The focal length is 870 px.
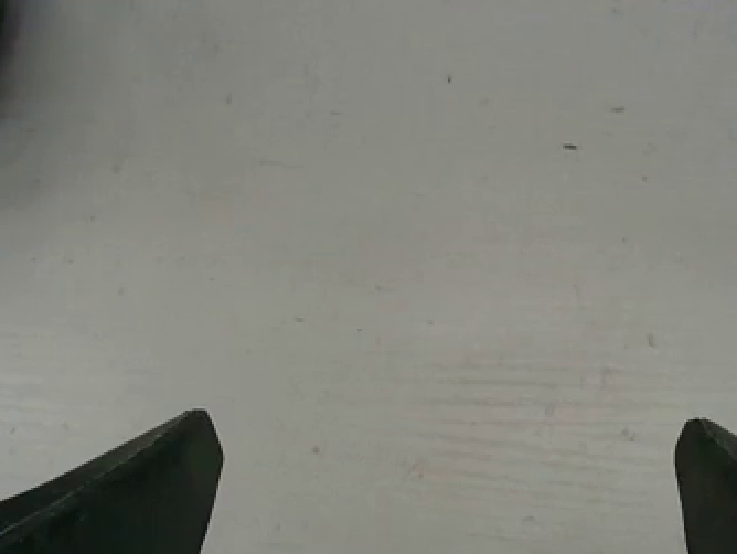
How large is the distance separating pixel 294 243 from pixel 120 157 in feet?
0.254

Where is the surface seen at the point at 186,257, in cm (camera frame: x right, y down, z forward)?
(-6.3, -0.6, 31.6)

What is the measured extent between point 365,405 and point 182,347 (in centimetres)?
6.8

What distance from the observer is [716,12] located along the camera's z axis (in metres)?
0.300

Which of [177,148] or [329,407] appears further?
[177,148]

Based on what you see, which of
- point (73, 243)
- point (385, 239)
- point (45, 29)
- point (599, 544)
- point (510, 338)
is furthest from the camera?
point (45, 29)

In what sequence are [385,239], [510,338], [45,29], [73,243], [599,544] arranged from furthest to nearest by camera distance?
[45,29] → [73,243] → [385,239] → [510,338] → [599,544]

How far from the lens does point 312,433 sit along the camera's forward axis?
0.285m

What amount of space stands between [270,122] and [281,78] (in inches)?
0.71

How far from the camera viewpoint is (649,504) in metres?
0.253

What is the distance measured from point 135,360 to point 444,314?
4.25 inches

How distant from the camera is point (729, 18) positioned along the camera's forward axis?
298mm

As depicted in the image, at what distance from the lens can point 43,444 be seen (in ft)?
1.004

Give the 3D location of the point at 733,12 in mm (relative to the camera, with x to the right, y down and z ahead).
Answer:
(129, -94, 298)

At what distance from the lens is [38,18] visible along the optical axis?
364 mm

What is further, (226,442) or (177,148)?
(177,148)

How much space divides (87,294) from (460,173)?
139mm

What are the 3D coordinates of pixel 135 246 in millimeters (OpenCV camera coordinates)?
(-82, -10, 322)

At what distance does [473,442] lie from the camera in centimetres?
27.2

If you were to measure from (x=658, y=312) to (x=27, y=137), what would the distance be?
242mm

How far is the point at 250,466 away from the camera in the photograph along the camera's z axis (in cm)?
28.6

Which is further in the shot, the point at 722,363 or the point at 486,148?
the point at 486,148

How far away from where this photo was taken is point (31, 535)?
0.095 meters
